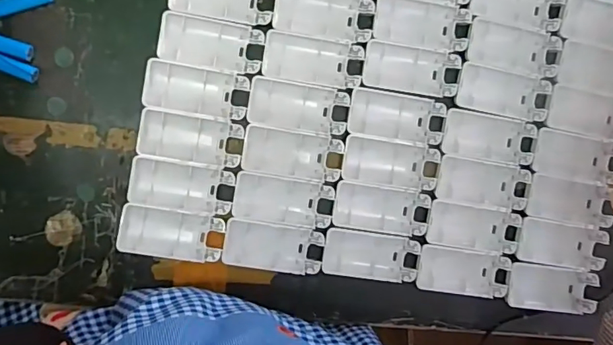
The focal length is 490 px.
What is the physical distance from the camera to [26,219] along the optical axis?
45.8cm

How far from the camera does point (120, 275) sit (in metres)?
0.465

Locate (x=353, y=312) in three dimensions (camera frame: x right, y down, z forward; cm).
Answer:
(4.7, 14.1, 49.4)

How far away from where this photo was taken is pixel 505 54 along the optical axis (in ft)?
1.575

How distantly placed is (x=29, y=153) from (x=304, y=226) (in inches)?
10.45

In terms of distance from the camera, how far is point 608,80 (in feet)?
1.626

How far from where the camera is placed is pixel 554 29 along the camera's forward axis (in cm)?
48.0

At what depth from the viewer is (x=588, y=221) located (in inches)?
19.47

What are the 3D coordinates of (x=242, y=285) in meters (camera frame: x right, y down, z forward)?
(-0.062, 0.111, 0.481)

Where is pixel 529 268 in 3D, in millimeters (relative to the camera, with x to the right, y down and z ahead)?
(225, 96, 490)

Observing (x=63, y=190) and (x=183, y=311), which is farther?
(x=63, y=190)

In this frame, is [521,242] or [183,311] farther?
[521,242]

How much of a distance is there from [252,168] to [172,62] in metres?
0.121

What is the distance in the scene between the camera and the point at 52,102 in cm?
45.2

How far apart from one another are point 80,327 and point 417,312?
31.7cm

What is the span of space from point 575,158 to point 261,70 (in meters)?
0.330

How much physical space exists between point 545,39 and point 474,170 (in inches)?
5.78

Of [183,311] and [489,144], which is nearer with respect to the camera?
[183,311]

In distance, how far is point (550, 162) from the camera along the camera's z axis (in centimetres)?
48.6

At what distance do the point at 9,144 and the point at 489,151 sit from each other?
1.494 ft

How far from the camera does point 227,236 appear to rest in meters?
0.463
